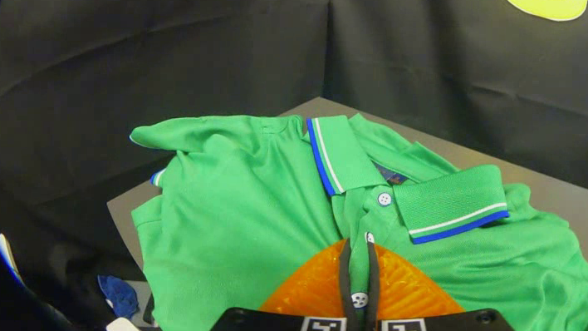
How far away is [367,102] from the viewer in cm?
85.4

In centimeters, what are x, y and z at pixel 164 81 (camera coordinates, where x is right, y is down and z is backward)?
(-33.0, -21.7, -58.5)

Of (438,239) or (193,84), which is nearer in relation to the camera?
(438,239)

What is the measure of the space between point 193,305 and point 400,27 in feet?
2.747

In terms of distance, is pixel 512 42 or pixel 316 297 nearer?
pixel 316 297

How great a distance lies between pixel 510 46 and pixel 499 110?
222mm

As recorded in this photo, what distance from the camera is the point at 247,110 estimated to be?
760 mm

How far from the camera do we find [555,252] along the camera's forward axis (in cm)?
11.0

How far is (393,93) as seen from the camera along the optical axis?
0.789m

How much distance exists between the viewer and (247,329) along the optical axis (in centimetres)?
6.7

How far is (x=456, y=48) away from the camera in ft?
1.945

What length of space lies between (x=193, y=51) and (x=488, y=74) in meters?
0.795

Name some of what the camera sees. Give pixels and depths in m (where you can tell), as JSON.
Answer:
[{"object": "small blue cloth", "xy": [119, 295]}, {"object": "green polo shirt", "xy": [243, 219], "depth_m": 0.192}]

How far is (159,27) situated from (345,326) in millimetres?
681

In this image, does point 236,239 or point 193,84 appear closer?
point 236,239

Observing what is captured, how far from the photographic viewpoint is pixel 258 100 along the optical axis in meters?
0.765

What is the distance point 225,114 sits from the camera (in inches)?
28.76

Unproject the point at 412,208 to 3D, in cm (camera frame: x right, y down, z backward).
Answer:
(7.8, 3.5, -16.9)
